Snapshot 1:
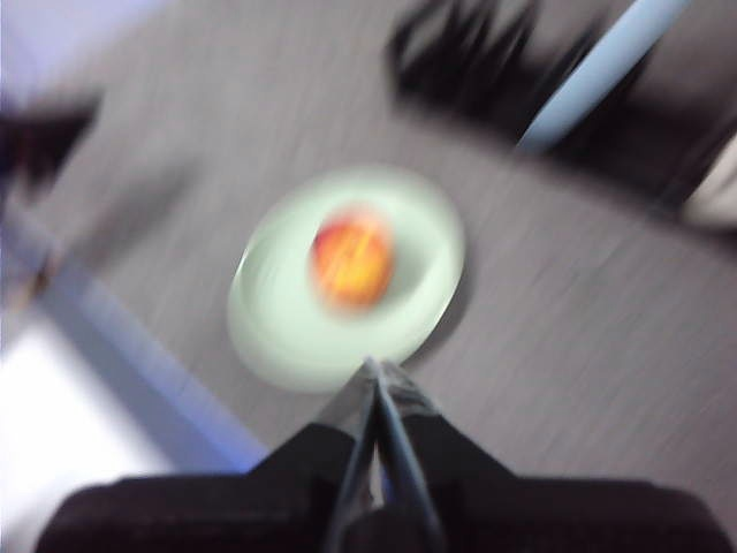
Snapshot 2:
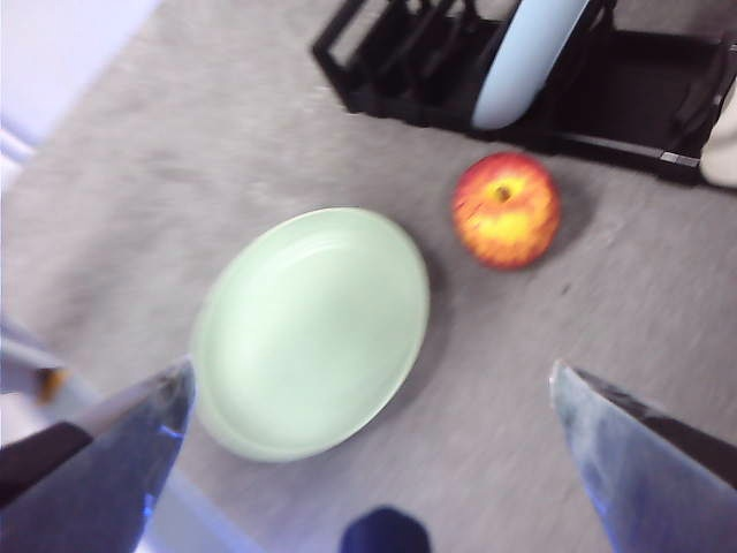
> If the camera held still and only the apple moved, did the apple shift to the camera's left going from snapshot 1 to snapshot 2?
No.
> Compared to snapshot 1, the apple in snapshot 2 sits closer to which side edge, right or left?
Right.
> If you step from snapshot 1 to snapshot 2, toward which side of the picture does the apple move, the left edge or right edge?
Right edge.
